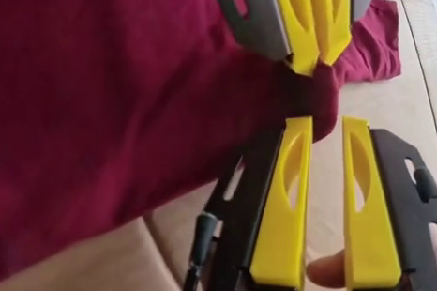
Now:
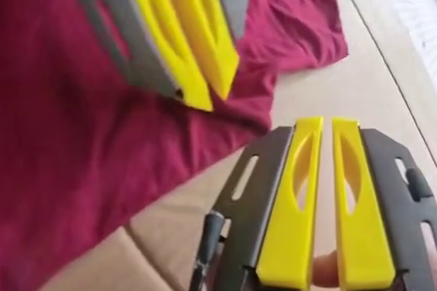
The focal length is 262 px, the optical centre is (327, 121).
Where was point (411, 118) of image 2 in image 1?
out of view
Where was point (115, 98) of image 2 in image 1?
[166, 69]
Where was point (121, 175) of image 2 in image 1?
[155, 157]
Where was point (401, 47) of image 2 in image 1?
out of view
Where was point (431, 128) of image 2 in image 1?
out of view
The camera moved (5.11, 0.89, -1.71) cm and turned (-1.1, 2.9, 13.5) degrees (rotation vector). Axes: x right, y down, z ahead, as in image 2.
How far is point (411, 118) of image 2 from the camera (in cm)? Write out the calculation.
Same point in image 1: out of view, so can't triangulate
Depth ≈ 75.6 cm
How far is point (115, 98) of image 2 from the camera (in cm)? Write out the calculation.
Same point in image 1: (166, 69)
Lens distortion: too large to triangulate
Depth ≈ 20.2 cm
